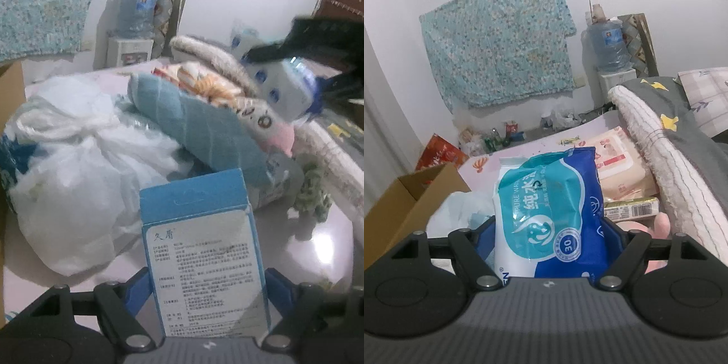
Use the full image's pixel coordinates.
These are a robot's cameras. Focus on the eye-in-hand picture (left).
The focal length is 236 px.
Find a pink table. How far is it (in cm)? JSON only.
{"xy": [318, 240], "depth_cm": 27.9}
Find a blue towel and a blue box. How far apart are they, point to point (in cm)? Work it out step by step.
Blue towel: at (203, 134), depth ≈ 24.3 cm
Blue box: at (203, 254), depth ≈ 12.2 cm
Gap across the image ≈ 10.5 cm
Depth gap = 24.3 - 12.2 = 12.1 cm
Distance = sqrt(gap across the image^2 + depth gap^2) = sqrt(10.5^2 + 12.1^2) = 16.0 cm
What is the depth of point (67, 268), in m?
0.168
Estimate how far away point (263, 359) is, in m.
0.053
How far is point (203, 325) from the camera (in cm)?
11.5
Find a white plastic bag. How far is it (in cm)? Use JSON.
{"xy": [79, 189], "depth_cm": 15.5}
